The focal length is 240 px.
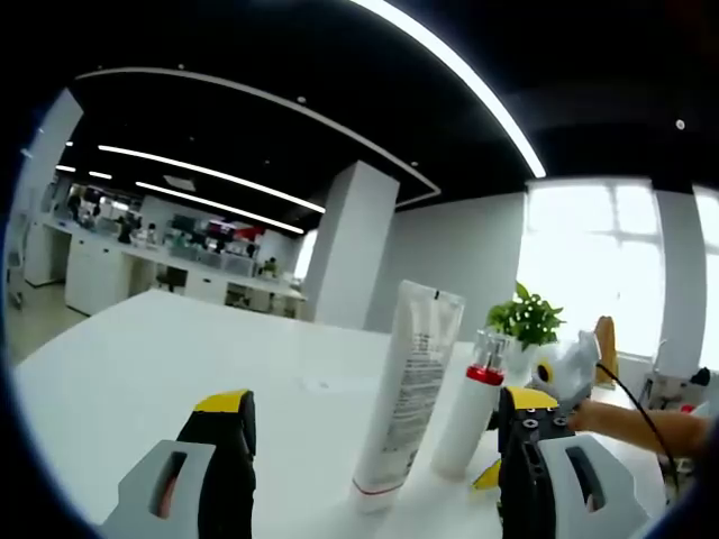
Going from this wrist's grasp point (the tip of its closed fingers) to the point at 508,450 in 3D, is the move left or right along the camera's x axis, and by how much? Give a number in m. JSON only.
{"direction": "right", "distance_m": 0.054}

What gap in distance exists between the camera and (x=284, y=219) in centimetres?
488.3

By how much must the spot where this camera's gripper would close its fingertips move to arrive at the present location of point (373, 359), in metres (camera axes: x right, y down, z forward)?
(0.008, 0.160, 0.514)

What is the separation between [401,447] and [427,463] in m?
0.133

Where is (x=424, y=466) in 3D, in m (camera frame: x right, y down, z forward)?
(0.058, 0.202, 0.202)

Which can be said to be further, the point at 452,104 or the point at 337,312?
the point at 337,312

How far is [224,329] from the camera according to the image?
1.641 feet

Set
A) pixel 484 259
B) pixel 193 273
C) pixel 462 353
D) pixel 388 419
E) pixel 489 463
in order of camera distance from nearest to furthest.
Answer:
pixel 388 419, pixel 489 463, pixel 462 353, pixel 193 273, pixel 484 259

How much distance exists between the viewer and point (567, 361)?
17.1cm

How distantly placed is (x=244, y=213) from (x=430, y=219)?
382.3 cm

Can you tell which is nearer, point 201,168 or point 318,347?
point 318,347

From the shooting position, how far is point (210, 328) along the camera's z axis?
470 mm

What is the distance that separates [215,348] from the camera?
1.216 feet

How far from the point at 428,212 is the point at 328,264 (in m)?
1.837

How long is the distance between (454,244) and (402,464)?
3169 mm

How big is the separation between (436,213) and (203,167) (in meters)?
4.279

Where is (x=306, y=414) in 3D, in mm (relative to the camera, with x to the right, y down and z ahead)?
(-85, 170, 268)

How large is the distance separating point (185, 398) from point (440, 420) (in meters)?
0.369

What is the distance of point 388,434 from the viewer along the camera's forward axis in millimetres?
125

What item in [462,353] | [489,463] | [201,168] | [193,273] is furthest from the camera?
[201,168]

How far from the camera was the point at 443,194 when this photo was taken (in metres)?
3.385

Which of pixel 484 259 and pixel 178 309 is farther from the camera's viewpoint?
pixel 484 259

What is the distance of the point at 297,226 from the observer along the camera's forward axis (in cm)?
490.6

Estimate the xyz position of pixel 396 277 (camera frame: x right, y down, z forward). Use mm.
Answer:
(385, -91, 3750)

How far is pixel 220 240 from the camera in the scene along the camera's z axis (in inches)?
166.39

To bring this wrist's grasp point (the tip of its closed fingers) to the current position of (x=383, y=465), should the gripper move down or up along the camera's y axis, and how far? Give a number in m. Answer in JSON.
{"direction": "down", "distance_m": 0.070}

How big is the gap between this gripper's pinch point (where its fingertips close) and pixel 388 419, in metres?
0.033
